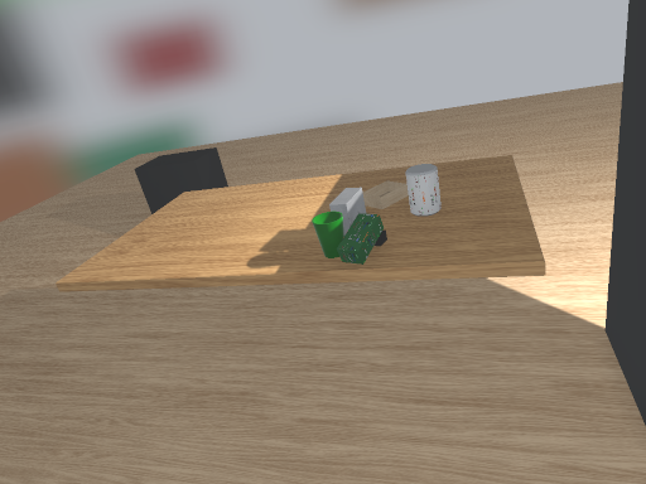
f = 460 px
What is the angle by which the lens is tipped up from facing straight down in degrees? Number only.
65
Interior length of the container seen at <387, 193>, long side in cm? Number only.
10
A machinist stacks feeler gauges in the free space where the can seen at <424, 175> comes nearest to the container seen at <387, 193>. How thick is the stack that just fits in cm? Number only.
7
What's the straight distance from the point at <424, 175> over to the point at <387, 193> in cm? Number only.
16
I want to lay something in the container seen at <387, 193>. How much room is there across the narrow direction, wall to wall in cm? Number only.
7
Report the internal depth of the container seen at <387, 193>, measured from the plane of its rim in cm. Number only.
3
